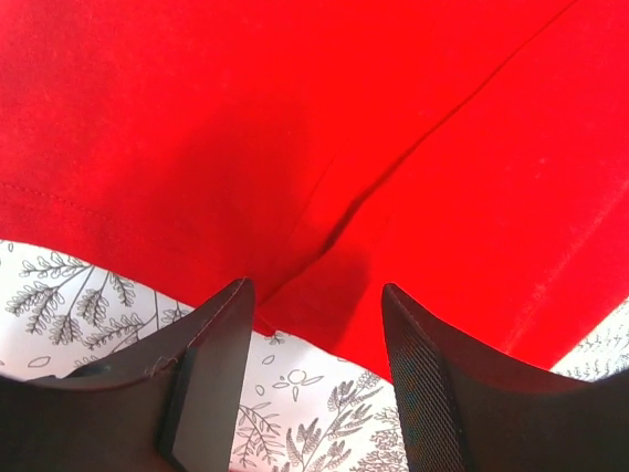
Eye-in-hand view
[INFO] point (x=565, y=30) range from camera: 13.0cm
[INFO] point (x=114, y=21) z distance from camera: 11.7cm
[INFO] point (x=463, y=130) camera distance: 14.2cm
